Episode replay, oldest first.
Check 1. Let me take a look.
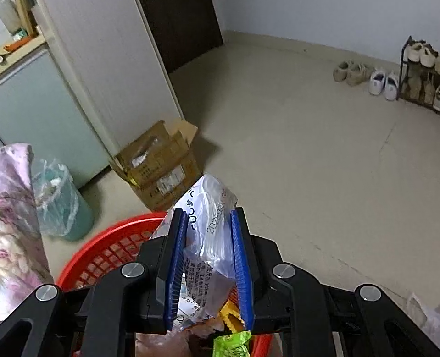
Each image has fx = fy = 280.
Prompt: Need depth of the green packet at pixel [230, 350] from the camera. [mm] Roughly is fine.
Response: Approximately 251 millimeters

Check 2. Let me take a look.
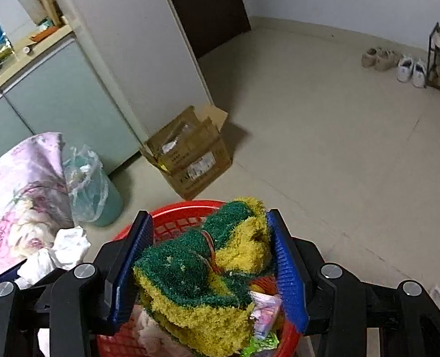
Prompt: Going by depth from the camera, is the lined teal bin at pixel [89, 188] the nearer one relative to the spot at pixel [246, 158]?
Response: Yes

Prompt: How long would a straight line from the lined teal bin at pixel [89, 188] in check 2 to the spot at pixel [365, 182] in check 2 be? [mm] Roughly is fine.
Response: Approximately 1074 millimeters

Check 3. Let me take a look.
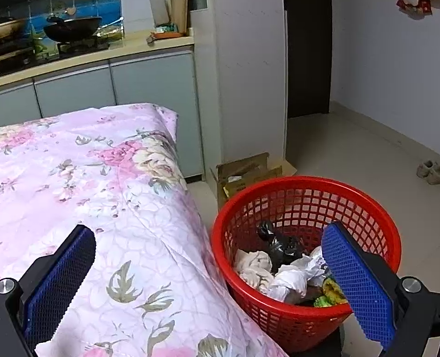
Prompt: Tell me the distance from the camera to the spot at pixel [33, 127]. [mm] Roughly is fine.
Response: Approximately 543 millimeters

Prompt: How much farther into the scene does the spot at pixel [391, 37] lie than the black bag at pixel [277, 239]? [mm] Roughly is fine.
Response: Approximately 1184 millimeters

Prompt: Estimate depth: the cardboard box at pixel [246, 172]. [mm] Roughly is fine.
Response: Approximately 1180 millimeters

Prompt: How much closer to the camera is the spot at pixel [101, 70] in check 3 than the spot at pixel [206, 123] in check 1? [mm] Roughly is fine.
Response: 402 millimeters

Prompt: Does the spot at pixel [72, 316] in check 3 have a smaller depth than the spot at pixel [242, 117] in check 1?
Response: Yes

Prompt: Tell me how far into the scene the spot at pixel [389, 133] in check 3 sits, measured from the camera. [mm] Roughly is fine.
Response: Approximately 1852 millimeters

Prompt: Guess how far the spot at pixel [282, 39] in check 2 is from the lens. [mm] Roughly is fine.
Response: Approximately 1847 millimeters

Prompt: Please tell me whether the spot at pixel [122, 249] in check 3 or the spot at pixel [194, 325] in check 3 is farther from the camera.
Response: The spot at pixel [122, 249] in check 3

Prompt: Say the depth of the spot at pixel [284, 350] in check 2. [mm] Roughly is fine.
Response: Approximately 170 millimeters

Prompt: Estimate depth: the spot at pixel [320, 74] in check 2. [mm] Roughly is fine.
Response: Approximately 1453 millimeters

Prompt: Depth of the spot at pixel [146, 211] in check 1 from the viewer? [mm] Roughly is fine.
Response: Approximately 1170 millimeters

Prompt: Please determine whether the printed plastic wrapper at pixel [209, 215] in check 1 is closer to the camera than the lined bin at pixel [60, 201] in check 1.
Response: Yes

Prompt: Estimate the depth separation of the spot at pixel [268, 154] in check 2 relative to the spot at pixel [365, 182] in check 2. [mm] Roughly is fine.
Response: Approximately 242 millimeters

